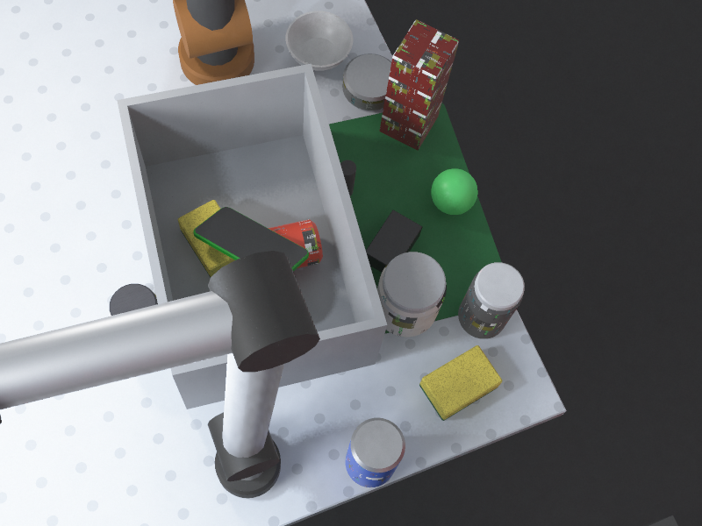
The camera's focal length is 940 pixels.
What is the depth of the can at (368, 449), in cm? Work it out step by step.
Real size ≈ 6.3 cm
Edge pixels: (350, 440), (398, 464)
Apparent size = √((398 - 350)² + (464 - 440)²) = 54 px
Depth = focal length × real size / apparent size = 940 × 6.3 / 54 = 109.7 cm
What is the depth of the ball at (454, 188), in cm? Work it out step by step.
Real size ≈ 6.5 cm
Edge pixels: (454, 168), (454, 214)
Apparent size = 214 - 168 = 46 px
Depth = focal length × real size / apparent size = 940 × 6.5 / 46 = 132.8 cm
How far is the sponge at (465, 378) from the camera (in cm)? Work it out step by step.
Real size ≈ 9.6 cm
Edge pixels: (430, 401), (490, 364)
Apparent size = √((490 - 430)² + (401 - 364)²) = 70 px
Depth = focal length × real size / apparent size = 940 × 9.6 / 70 = 128.9 cm
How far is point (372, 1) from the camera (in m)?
2.477
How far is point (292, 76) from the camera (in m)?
1.262
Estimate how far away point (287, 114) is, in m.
1.348
